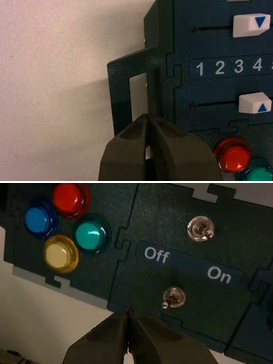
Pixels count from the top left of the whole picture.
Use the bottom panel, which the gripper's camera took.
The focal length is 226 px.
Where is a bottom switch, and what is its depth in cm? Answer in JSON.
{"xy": [174, 297], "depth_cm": 17.2}
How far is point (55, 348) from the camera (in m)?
0.335
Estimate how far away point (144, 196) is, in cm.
16.2
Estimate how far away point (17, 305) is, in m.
0.334
